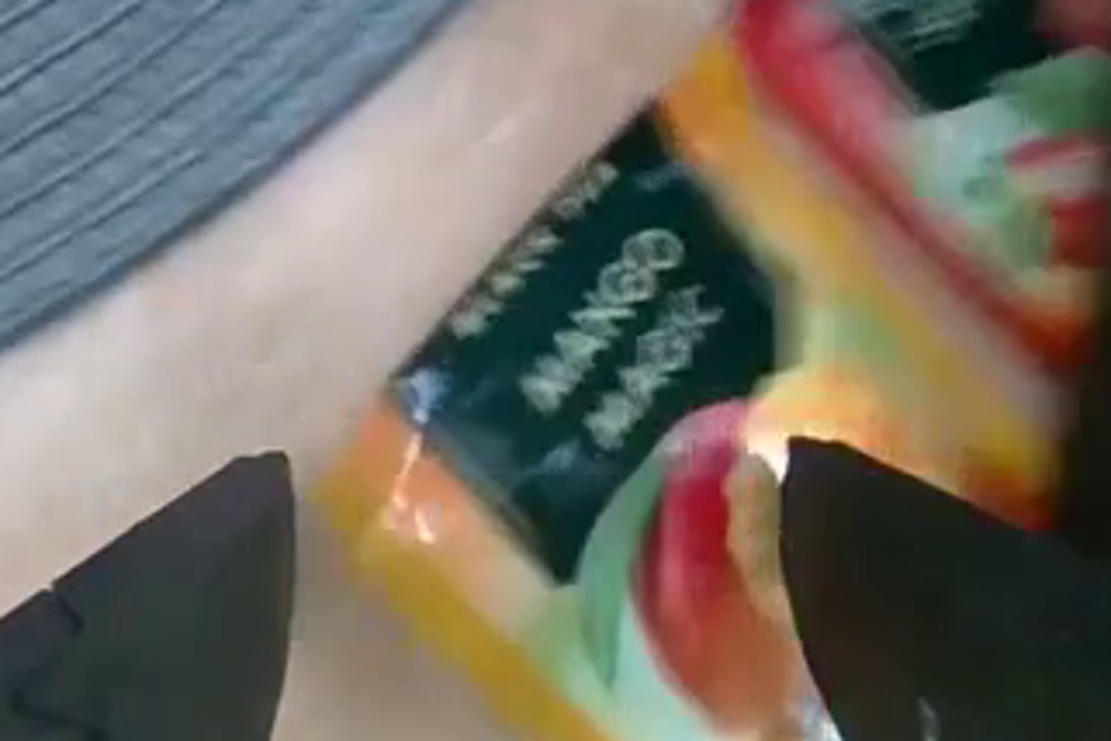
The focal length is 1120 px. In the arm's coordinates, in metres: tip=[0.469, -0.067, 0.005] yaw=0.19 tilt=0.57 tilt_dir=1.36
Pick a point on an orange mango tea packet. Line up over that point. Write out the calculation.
Orange mango tea packet: at (642, 424)
Spot straight below the gripper: (528, 472)
Gap right in the picture ≈ 0.011 m
Gap up in the picture ≈ 0.005 m
Picture right, in the arm's axes = (cos(yaw), sin(yaw)) = (cos(0.19), sin(0.19)) = (0.982, 0.189)
Picture up, in the arm's axes = (-sin(yaw), cos(yaw)) = (-0.189, 0.982)
Move = gap right × picture right + gap up × picture up = 0.011 × (0.982, 0.189) + 0.005 × (-0.189, 0.982) = (0.010, 0.007) m
Target = tip + move = (0.469, -0.067) + (0.010, 0.007) = (0.479, -0.060) m
Length of the move = √(0.010² + 0.007²) = 0.012 m
Lined up before moving (within 0.02 m)? 0.012 < 0.02, so yes
